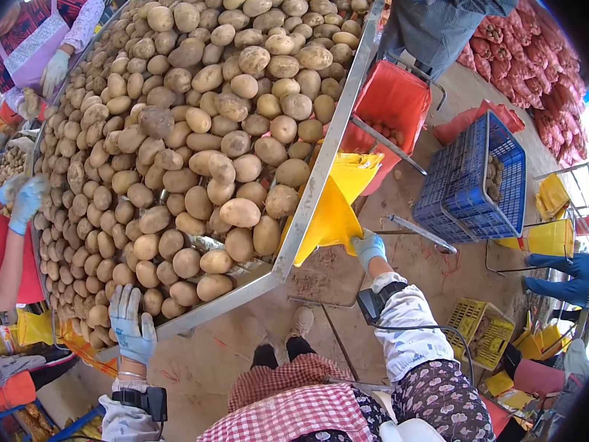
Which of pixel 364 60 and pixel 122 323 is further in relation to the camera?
pixel 364 60

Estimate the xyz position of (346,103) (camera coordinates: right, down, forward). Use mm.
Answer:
(92, -200, 343)

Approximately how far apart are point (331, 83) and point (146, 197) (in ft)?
1.357

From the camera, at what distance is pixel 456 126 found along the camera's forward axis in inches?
40.68

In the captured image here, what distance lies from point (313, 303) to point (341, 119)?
952 mm

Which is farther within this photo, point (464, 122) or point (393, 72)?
point (464, 122)

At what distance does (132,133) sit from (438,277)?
4.968ft

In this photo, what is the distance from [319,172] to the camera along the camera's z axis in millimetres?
335

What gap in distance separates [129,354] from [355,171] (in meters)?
0.659

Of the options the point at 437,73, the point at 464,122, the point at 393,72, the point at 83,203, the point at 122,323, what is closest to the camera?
the point at 122,323

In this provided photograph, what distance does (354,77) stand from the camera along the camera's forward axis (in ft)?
1.129

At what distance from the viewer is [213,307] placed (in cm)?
32.3

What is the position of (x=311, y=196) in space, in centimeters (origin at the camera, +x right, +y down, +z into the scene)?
(2.5, -3.6, 33.3)

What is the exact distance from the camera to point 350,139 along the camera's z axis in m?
0.601

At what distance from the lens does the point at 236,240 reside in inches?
13.54

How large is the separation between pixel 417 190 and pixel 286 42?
1177 millimetres

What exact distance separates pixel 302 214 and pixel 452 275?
1.352 m

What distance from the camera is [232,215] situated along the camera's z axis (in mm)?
318

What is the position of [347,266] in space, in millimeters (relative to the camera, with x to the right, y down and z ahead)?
(277, 235, 1147)

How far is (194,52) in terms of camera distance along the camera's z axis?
0.314 m

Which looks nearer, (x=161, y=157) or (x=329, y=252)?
(x=161, y=157)

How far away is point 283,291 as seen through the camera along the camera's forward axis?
1.102 meters

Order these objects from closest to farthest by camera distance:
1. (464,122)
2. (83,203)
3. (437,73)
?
(83,203) → (437,73) → (464,122)
